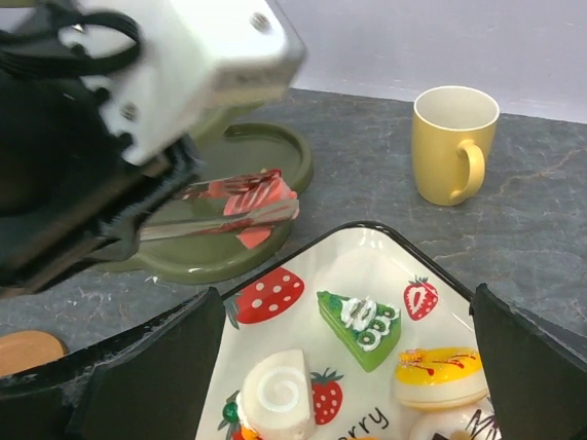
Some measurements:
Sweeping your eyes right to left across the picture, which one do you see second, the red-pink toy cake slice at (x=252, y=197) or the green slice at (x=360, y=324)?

the red-pink toy cake slice

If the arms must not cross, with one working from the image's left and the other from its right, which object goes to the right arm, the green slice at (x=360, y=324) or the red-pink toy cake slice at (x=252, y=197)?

the green slice

